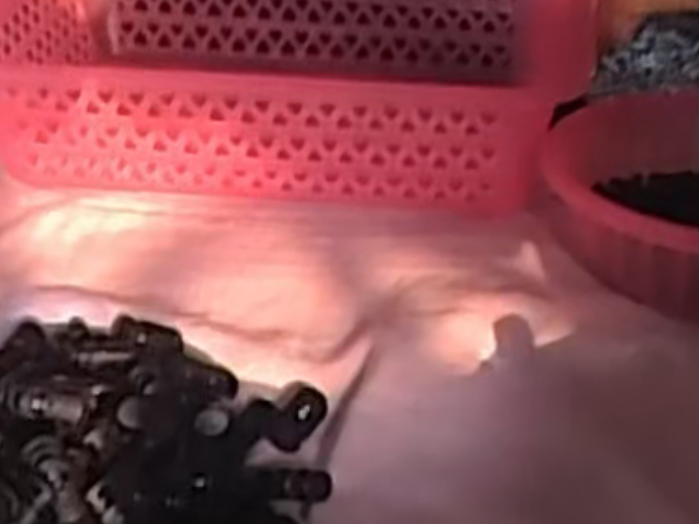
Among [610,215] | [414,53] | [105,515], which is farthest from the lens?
[414,53]

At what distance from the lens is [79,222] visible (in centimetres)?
62.4

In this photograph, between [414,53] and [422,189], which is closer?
[422,189]

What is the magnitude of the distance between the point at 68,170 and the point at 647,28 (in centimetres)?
35.5

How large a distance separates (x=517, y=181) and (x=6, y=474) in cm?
30.1

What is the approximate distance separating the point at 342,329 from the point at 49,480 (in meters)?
0.17

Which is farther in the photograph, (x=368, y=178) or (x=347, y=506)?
(x=368, y=178)

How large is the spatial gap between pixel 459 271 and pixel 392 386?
0.10m

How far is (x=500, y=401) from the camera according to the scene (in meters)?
0.50

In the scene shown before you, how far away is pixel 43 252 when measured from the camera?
0.59m

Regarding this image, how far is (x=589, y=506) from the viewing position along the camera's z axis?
44.9 cm

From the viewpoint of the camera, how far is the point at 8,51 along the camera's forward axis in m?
0.67

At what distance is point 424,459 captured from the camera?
1.514ft

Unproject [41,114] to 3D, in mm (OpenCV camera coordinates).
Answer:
(-141, -67, 623)

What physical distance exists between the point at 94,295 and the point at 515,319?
0.570 feet

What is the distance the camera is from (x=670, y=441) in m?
0.48

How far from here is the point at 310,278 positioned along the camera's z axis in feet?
1.92

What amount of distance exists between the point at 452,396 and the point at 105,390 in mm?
125

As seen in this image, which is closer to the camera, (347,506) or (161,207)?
(347,506)

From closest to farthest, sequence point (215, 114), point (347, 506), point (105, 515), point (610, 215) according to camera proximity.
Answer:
point (105, 515), point (347, 506), point (610, 215), point (215, 114)

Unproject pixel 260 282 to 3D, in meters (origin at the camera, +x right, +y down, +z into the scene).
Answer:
(-0.038, 0.009, 0.582)

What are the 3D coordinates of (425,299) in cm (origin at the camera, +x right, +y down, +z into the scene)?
(3.2, 1.5, 55.6)

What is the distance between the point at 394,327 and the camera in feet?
1.74
